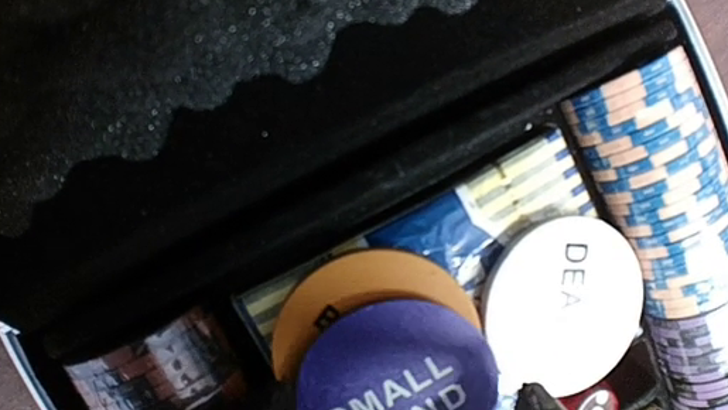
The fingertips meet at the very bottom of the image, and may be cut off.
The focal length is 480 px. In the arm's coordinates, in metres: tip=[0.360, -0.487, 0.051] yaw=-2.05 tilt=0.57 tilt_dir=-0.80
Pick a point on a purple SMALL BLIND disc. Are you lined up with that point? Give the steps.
Purple SMALL BLIND disc: pixel (399, 403)
Spot straight below the gripper: (402, 406)
Offset right in the image ≈ -0.001 m
Offset up in the image ≈ 0.000 m
Image right, in the arm's axes = (cos(yaw), sin(yaw)) = (cos(-2.05), sin(-2.05)) = (-0.461, -0.887)
Image up, in the arm's axes = (-sin(yaw), cos(yaw)) = (0.887, -0.461)
Move = offset right · image right + offset up · image up = -0.001 · (-0.461, -0.887) + 0.000 · (0.887, -0.461) = (0.000, 0.001) m
New position = tip + move = (0.360, -0.487) + (0.000, 0.001) = (0.360, -0.486) m
Length of the move = √(0.000² + 0.001²) = 0.001 m
Lined up (within 0.02 m)? 0.001 < 0.02, so yes
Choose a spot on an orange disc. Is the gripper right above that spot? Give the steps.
Orange disc: pixel (359, 296)
Spot straight below the gripper: (402, 406)
Offset right in the image ≈ -0.009 m
Offset up in the image ≈ 0.024 m
Image right, in the arm's axes = (cos(yaw), sin(yaw)) = (cos(-2.05), sin(-2.05)) = (-0.461, -0.887)
Image up, in the arm's axes = (-sin(yaw), cos(yaw)) = (0.887, -0.461)
Move = offset right · image right + offset up · image up = -0.009 · (-0.461, -0.887) + 0.024 · (0.887, -0.461) = (0.025, -0.003) m
New position = tip + move = (0.360, -0.487) + (0.025, -0.003) = (0.385, -0.490) m
Length of the move = √(0.025² + (-0.003)²) = 0.025 m
Lined up (within 0.02 m)? 0.025 ≥ 0.02, so no
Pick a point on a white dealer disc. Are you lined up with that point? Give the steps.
White dealer disc: pixel (563, 303)
Spot straight below the gripper: (402, 406)
Offset right in the image ≈ 0.042 m
Offset up in the image ≈ 0.019 m
Image right, in the arm's axes = (cos(yaw), sin(yaw)) = (cos(-2.05), sin(-2.05)) = (-0.461, -0.887)
Image up, in the arm's axes = (-sin(yaw), cos(yaw)) = (0.887, -0.461)
Move = offset right · image right + offset up · image up = 0.042 · (-0.461, -0.887) + 0.019 · (0.887, -0.461) = (-0.003, -0.046) m
New position = tip + move = (0.360, -0.487) + (-0.003, -0.046) = (0.357, -0.533) m
Length of the move = √((-0.003)² + (-0.046)²) = 0.046 m
Lined up (within 0.02 m)? 0.046 ≥ 0.02, so no
